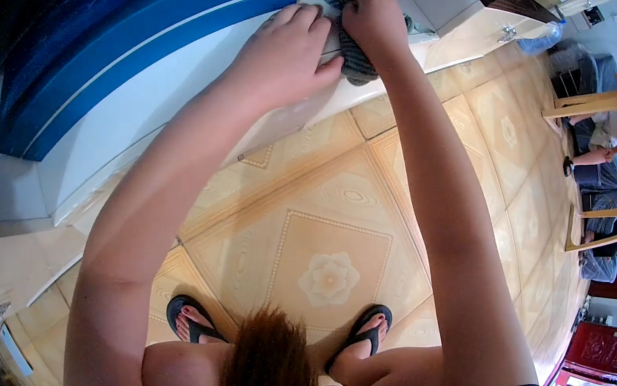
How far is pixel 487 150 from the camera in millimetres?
683

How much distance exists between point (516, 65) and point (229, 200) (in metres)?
1.488

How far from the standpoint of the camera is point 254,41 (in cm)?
19.1

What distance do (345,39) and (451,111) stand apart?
0.605m

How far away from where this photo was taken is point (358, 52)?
232 mm

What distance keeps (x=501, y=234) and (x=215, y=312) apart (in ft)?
3.123

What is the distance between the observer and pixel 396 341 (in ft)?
1.861

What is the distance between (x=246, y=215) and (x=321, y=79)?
0.351 metres

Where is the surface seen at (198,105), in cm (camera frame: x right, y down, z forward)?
(-9.2, -7.3, 17.6)

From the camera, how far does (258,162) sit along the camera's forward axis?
506mm

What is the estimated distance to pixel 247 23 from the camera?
20.8 centimetres

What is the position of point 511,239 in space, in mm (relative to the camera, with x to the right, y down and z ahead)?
(790, 185, 679)

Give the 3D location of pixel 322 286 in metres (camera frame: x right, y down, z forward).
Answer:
(0.032, 0.219, 0.534)

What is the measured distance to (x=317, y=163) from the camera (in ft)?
1.766

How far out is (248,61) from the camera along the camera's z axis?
18.5 centimetres

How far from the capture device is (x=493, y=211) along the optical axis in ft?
2.227

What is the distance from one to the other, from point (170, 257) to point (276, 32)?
480 mm
